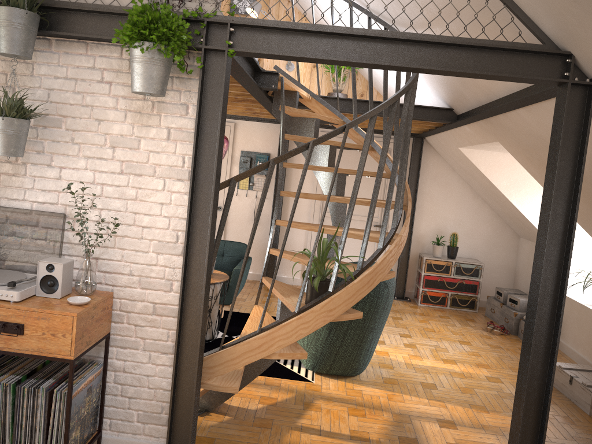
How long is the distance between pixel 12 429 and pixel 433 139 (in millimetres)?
5759

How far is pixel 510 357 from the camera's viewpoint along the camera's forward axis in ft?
17.8

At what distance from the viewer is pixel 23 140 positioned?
272cm

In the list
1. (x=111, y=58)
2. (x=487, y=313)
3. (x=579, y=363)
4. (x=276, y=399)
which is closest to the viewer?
(x=111, y=58)

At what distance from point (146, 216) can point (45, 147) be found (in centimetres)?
70

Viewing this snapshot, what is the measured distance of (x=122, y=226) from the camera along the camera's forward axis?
9.52 ft

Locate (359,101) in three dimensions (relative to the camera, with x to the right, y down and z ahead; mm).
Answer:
(637, -994, 5156)

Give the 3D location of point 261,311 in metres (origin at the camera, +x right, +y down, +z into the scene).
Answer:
(-0.26, 0.84, 3.87)

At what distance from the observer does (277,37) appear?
274cm

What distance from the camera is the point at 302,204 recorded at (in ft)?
24.9

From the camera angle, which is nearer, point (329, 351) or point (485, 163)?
point (329, 351)

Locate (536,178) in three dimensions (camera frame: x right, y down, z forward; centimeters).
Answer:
(220, -19, 469)

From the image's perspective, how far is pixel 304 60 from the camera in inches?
109

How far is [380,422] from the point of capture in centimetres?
371

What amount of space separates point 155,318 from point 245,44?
1616 mm

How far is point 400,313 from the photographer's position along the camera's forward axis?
6715 millimetres

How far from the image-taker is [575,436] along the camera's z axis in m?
3.81

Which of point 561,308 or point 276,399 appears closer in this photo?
point 561,308

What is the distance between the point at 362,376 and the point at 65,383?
2668 mm

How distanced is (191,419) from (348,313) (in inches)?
44.4

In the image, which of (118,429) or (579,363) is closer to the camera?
(118,429)

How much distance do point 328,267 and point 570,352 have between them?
3.69 meters

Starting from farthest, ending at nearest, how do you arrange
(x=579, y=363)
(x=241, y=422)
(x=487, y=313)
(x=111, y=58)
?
(x=487, y=313), (x=579, y=363), (x=241, y=422), (x=111, y=58)
